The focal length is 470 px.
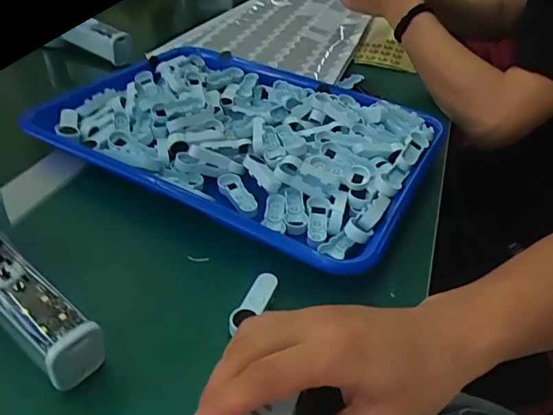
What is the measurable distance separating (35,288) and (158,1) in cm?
69.3

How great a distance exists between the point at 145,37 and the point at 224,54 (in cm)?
56.0

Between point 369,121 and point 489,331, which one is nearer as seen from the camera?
point 489,331

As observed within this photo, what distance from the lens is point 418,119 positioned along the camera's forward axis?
1.507 ft

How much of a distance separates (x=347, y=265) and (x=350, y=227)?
0.119 ft

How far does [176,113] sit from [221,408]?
284 millimetres

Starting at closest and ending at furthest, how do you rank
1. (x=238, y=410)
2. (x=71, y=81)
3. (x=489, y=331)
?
(x=238, y=410) < (x=489, y=331) < (x=71, y=81)

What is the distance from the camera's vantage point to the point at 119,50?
0.531 metres

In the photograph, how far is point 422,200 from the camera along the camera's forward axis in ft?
1.349

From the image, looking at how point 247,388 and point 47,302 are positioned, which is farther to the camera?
point 47,302

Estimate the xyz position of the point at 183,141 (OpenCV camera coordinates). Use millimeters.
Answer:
(-79, -56, 394)

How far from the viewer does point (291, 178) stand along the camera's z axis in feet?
1.228

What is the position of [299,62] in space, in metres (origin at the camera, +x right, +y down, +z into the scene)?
(0.029, -0.187, 0.605)

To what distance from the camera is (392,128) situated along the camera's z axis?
17.42 inches

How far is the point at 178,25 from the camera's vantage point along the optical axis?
0.923 meters

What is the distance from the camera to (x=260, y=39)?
0.629 metres

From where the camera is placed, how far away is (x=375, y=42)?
2.296ft

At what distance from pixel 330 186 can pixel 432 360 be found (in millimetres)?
180

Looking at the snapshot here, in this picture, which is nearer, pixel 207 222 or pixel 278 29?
pixel 207 222

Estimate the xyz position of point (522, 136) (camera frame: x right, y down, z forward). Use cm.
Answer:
(27.1, -7.8, 51.4)

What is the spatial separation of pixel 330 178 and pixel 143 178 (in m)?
0.146

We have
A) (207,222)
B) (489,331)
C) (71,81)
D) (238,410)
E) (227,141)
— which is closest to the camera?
(238,410)

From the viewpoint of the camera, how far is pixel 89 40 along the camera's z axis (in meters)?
0.531
